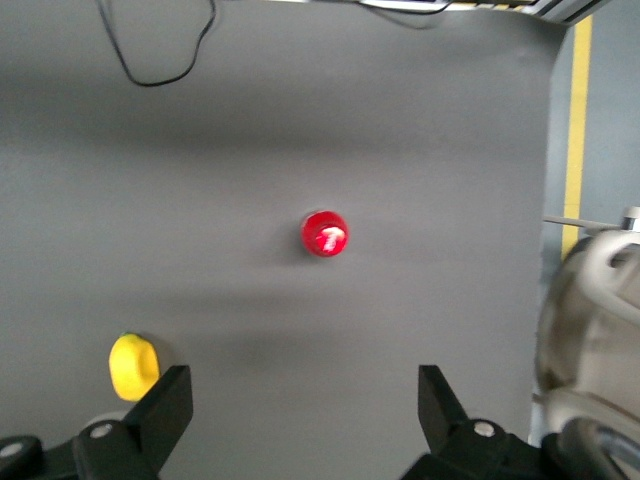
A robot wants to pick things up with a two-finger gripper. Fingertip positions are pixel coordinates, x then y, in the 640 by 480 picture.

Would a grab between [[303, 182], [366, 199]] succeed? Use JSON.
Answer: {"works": false, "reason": "misses"}

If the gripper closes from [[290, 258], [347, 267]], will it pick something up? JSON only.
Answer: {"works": false, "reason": "slips"}

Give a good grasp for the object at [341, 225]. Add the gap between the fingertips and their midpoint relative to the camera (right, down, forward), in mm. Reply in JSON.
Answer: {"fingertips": [[308, 260], [341, 206]], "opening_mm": 70, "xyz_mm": [0, -8, 431]}

